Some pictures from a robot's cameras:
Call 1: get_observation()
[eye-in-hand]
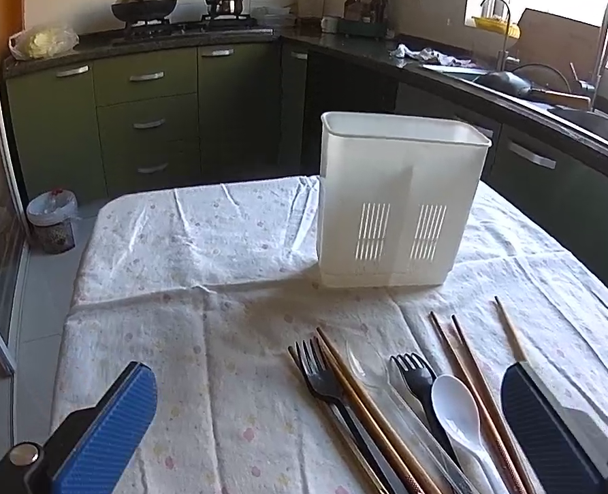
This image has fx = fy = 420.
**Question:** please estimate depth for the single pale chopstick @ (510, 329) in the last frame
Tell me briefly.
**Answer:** I'd estimate 0.362 metres.

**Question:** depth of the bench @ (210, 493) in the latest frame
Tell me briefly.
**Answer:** It's about 0.227 metres away.

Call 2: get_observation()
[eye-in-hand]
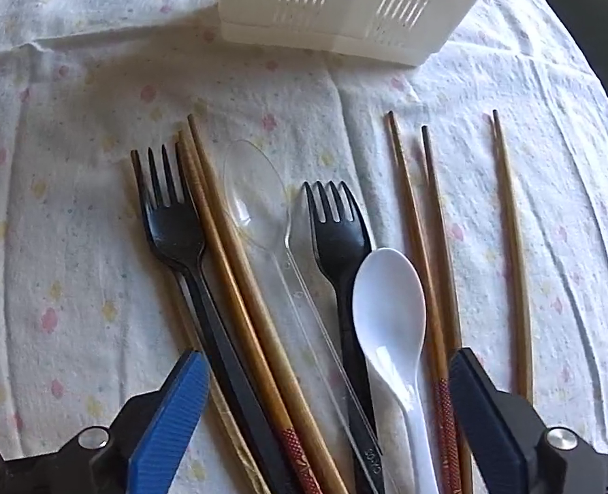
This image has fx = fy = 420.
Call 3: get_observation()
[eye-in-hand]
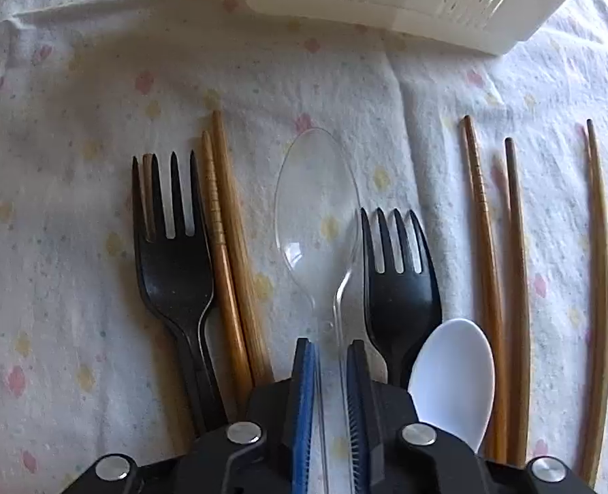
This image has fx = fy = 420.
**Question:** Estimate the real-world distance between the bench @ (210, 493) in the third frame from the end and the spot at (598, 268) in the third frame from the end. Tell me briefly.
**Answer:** That's roughly 0.800 metres.

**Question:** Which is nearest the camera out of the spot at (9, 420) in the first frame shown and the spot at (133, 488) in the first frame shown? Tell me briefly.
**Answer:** the spot at (133, 488) in the first frame shown

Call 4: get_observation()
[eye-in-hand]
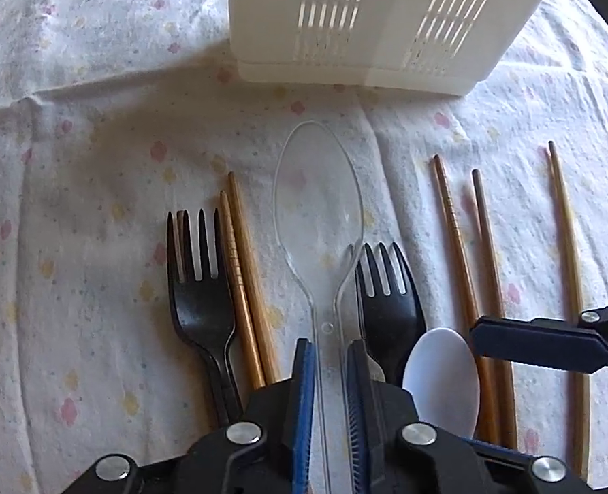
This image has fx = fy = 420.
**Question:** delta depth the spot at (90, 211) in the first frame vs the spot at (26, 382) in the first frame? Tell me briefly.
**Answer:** 0.780 metres farther.

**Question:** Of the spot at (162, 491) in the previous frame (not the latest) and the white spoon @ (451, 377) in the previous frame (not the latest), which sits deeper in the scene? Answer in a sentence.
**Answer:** My answer is the white spoon @ (451, 377) in the previous frame (not the latest).

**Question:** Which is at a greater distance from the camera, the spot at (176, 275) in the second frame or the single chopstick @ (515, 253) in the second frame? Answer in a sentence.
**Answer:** The single chopstick @ (515, 253) in the second frame is the farther one.

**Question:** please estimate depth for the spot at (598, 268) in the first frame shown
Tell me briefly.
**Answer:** Looks like 0.686 metres.

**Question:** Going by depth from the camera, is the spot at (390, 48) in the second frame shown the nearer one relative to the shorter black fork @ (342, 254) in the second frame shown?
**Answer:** no

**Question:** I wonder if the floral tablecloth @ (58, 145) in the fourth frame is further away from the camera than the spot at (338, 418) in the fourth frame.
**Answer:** yes

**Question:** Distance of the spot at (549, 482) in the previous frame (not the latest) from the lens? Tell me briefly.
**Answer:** About 0.058 metres.

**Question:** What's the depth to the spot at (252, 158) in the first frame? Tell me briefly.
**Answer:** About 2.093 metres from the camera.

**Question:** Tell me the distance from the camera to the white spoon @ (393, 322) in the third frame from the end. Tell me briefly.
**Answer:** Maybe 0.184 metres.

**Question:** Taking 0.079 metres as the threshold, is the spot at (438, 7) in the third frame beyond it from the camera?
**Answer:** yes

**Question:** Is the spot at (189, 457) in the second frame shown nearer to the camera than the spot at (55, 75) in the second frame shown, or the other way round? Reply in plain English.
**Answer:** The spot at (189, 457) in the second frame shown, I think.

